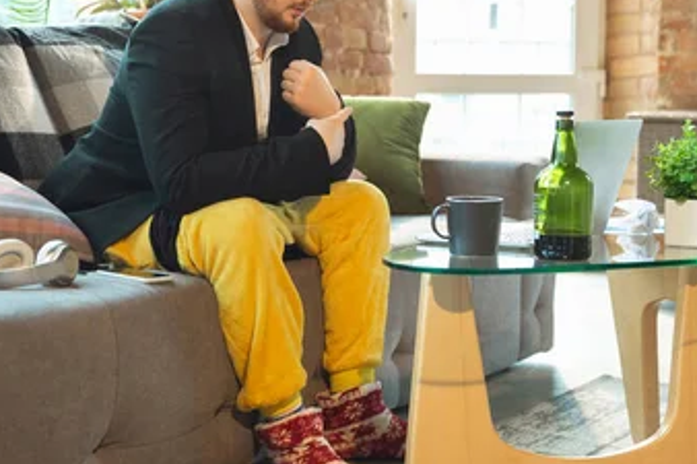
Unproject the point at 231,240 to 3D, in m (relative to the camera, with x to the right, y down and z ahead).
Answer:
(-0.20, 0.01, 2.37)

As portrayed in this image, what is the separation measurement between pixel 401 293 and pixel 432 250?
2.46 ft

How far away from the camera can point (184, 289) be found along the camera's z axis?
7.77 feet

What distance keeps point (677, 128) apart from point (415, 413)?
10.5 ft

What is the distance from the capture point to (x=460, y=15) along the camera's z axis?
557 cm

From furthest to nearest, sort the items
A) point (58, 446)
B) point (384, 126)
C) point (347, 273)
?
point (384, 126), point (347, 273), point (58, 446)

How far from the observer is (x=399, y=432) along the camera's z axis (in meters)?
2.68

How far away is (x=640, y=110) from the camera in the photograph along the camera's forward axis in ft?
18.3

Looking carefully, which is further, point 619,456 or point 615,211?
point 615,211

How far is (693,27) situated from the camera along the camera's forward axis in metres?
5.45

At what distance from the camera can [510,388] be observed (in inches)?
132

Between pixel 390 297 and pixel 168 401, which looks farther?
pixel 390 297

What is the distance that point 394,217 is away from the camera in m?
3.45

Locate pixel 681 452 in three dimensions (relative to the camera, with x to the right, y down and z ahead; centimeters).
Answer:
(56, 37, 230)

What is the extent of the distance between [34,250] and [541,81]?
365 centimetres

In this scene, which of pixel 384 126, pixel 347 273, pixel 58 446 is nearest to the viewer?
pixel 58 446

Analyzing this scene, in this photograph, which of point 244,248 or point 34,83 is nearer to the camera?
point 244,248

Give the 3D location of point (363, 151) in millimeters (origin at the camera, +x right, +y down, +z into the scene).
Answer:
(40, -205, 3524)

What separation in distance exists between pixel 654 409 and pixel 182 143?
3.38 feet

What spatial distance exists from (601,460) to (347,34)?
9.98 ft

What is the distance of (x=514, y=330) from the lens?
3.48 metres

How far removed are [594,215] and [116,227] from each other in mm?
877

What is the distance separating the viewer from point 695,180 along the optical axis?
2253 millimetres
